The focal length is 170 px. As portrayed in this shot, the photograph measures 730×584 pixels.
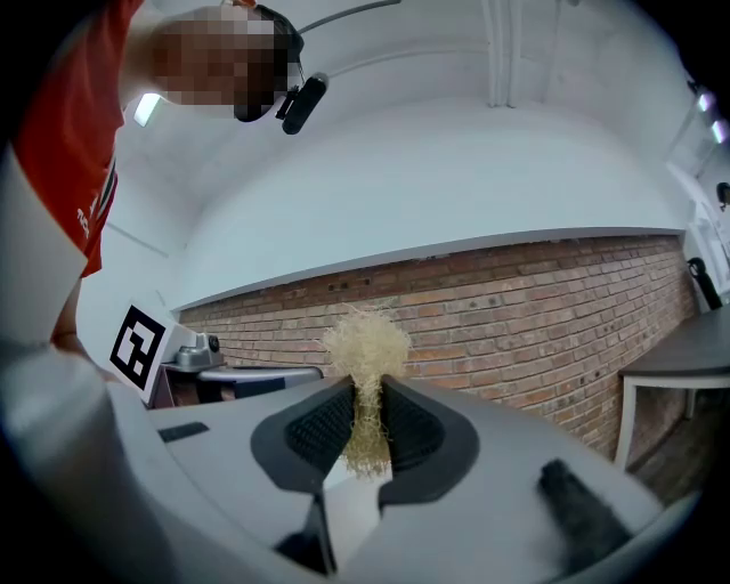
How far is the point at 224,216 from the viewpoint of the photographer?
4.885 feet

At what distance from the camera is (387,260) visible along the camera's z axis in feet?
2.495

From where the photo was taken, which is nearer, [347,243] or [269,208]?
[347,243]

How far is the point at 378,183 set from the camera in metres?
0.854

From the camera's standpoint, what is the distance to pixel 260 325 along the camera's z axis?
3.236 feet

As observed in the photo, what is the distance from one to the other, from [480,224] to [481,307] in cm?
34.5

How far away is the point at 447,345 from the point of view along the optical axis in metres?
0.637

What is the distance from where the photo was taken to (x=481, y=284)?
2.173 feet

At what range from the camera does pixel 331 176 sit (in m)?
1.014

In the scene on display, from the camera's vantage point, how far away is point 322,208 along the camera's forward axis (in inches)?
36.40

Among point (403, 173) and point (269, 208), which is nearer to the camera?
point (403, 173)

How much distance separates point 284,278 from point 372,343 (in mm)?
920

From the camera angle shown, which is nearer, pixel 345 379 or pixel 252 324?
pixel 345 379

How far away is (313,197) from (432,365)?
113.7 cm

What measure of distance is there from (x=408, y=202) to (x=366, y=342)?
2.669 ft

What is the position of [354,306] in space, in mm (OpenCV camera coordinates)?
(-62, 72, 821)

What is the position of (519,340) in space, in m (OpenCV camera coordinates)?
(0.614, 0.199, 0.545)

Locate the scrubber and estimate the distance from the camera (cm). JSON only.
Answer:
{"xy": [366, 347], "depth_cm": 10.1}
